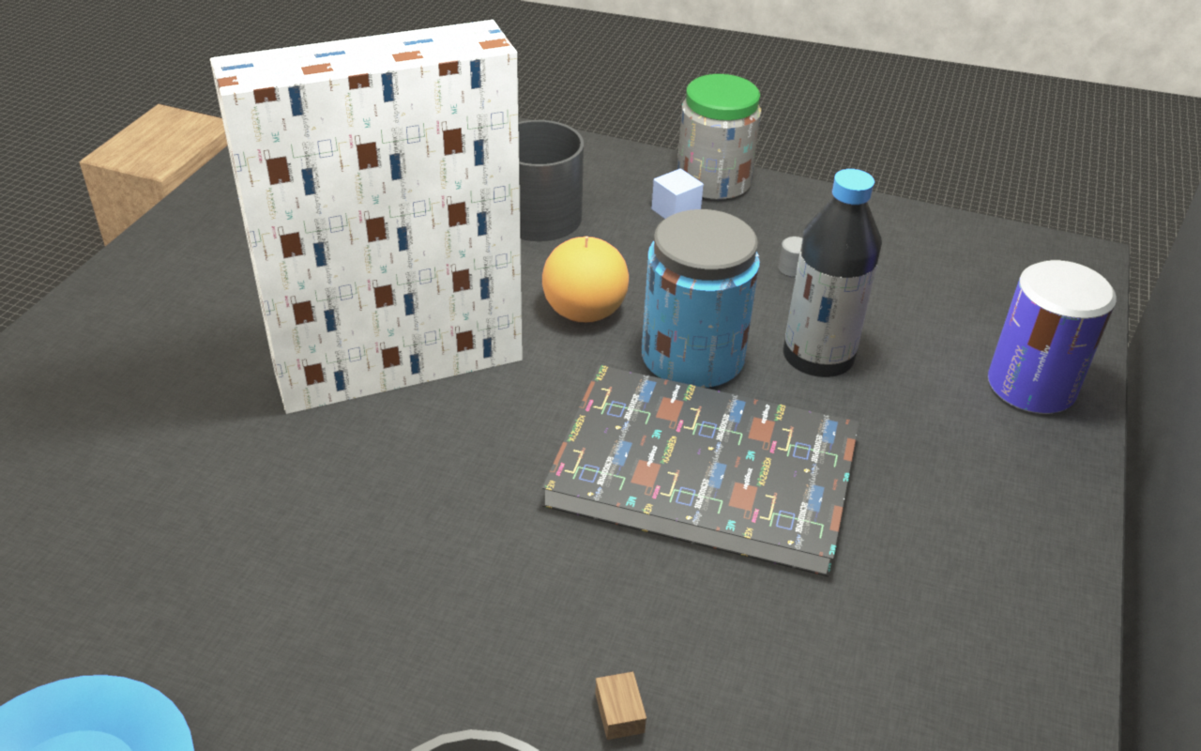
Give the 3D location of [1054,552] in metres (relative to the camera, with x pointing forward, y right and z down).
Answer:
(0.852, 0.335, 0.131)

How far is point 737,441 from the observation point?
90.0 centimetres

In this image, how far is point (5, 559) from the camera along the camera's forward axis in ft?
2.677

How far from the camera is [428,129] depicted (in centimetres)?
82.0

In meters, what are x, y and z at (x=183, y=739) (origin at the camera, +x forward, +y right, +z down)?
(0.700, -0.253, 0.221)

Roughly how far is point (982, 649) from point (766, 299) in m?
0.399

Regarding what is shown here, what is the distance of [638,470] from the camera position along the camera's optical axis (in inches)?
34.37

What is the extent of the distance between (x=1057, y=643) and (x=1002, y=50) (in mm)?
3081

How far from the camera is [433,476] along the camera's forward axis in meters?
0.890

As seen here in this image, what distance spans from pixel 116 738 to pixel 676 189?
70.4cm

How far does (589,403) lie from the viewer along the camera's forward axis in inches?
36.53

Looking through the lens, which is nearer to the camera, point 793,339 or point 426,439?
point 426,439

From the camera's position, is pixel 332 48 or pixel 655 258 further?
pixel 655 258

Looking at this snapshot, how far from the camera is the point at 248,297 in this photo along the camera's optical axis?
1051 millimetres

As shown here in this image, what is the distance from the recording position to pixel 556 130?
1140 mm

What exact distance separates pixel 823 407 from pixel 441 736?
0.434 metres

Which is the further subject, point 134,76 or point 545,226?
point 134,76
